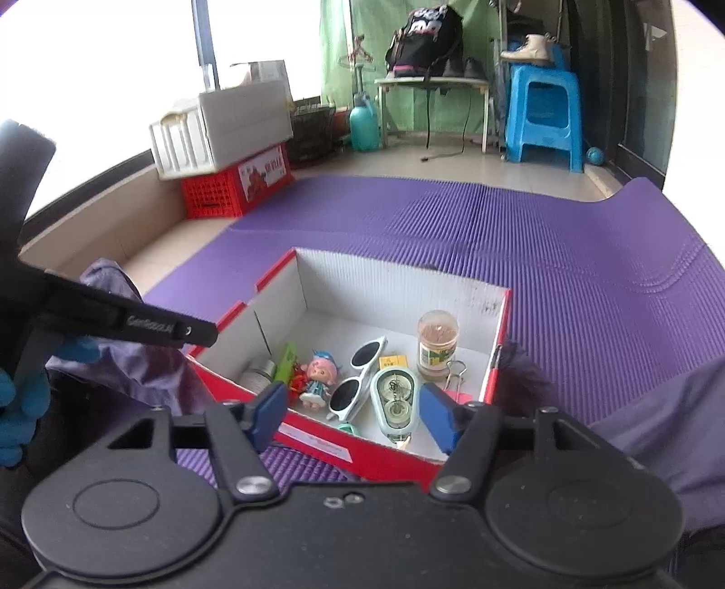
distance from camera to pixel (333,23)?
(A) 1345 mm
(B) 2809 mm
A
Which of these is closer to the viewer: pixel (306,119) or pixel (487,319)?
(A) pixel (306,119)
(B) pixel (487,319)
B
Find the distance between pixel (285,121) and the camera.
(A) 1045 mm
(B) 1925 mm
A
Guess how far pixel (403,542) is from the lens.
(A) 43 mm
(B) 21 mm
A
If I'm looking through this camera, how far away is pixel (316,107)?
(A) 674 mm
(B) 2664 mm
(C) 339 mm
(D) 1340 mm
D
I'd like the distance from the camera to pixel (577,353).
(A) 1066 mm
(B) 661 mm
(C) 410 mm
C
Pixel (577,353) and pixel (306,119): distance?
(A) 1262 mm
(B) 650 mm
A
